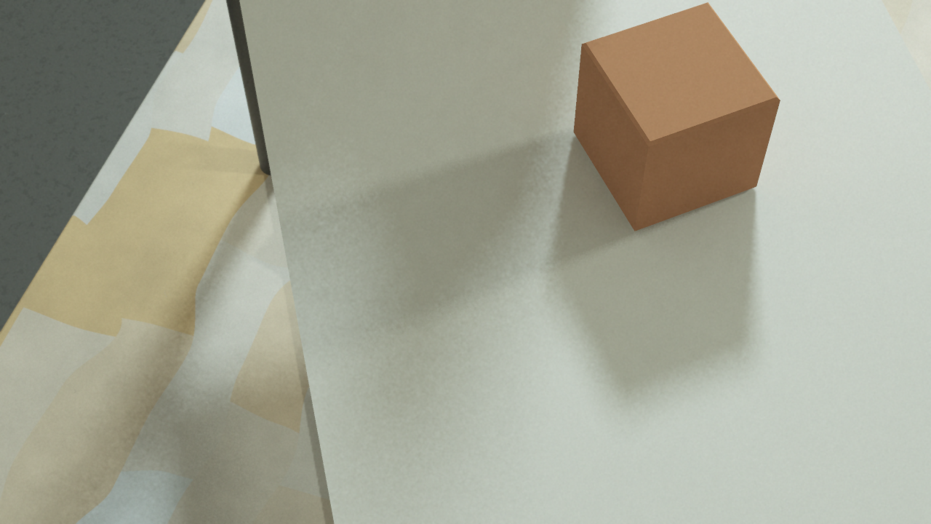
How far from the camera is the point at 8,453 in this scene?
0.78 metres

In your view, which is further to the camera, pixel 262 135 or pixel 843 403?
pixel 262 135

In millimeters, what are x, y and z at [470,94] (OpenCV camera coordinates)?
(2, -51, 428)

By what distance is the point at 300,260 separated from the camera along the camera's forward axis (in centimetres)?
39.4

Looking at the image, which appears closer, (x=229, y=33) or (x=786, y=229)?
(x=786, y=229)

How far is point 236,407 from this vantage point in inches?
31.16

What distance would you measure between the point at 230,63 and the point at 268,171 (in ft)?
0.33

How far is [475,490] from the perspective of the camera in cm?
35.4

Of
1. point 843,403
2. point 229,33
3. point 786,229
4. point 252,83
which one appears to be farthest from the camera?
point 229,33

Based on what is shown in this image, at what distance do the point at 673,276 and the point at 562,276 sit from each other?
31 millimetres

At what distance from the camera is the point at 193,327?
0.82 metres

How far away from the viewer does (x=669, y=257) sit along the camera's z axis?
15.50 inches

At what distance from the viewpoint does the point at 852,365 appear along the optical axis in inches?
14.71

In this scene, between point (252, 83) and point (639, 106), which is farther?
point (252, 83)

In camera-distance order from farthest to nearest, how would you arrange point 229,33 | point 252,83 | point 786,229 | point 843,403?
point 229,33 → point 252,83 → point 786,229 → point 843,403

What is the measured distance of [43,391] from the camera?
798 millimetres

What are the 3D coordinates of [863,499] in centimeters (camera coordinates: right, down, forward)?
(10.0, 6.0, 35.2)

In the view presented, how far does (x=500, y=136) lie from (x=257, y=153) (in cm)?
47.7

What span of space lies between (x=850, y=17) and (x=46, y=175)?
4.588 feet

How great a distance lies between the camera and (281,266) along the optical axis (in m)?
0.85

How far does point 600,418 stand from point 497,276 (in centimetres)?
5.2

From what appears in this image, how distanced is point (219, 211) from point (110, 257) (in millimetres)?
72

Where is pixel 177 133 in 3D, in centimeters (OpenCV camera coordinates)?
(-18.7, -8.3, 90.4)
